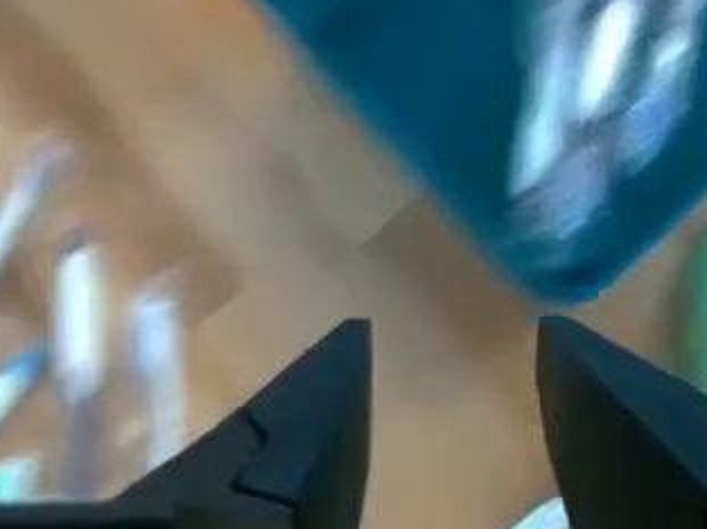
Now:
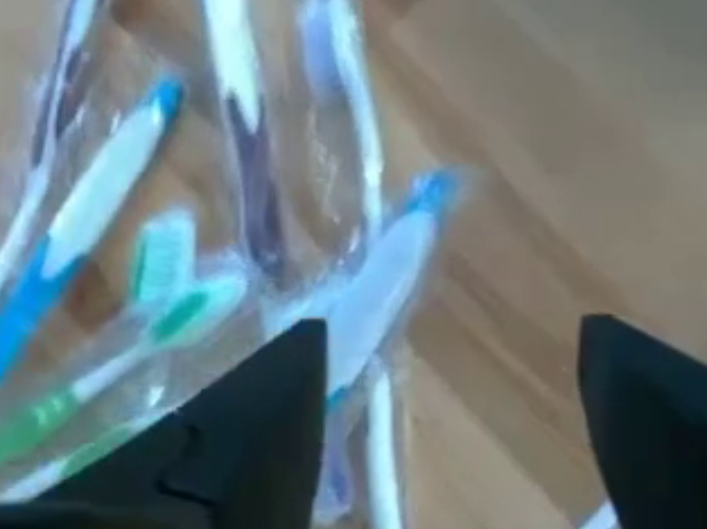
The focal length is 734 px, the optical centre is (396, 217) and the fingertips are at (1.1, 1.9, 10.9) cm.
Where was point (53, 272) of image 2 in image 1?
out of view
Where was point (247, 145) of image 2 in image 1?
[81, 404]
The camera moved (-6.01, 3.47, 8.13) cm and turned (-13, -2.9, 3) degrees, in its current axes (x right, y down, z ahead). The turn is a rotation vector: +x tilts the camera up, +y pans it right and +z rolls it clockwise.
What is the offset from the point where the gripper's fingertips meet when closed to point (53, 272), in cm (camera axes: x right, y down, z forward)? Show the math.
Same point in image 1: out of view, so can't triangulate
Depth ≈ 21.2 cm
Right of the camera = (x - centre x) * depth / focal length = (53 - 396) * 21.2 / 734 = -9.9 cm
Down from the camera = (y - centre y) * depth / focal length = (272 - 217) * 21.2 / 734 = 1.6 cm
From the fingertips = (right, down, depth) - fingertips = (-9.9, 1.6, 21.2) - (1.1, 1.9, 10.9) = (-11.0, -0.3, 10.3) cm
Between the fingers? no
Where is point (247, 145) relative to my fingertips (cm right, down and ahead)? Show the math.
Same point in image 1: (81, 404)
Lens distortion: small
Without the rotation = (81, 404) rotated by (13, 2.9, -3) degrees = (139, 246)
Disparity in x = 139 - 247 = -108 px
Pixels from centre = 139 - 396 = -257 px
Depth = (focal length * move right - pixels from centre * move ahead) / disparity = (734 * (-6.01) - (-257) * 8.13) / (-108) = (-4411.34 - (-2089.41)) / (-108) = -2321.93 / (-108) = 21.5 cm
Right of the camera = (x - centre x) * depth / focal length = (247 - 396) * 21.5 / 734 = -4.4 cm
Down from the camera = (y - centre y) * depth / focal length = (145 - 217) * 21.5 / 734 = -2.1 cm
From the fingertips = (right, down, depth) - fingertips = (-4.4, -2.1, 21.5) - (1.1, 1.9, 10.9) = (-5.5, -4.0, 10.6) cm
Between the fingers? no
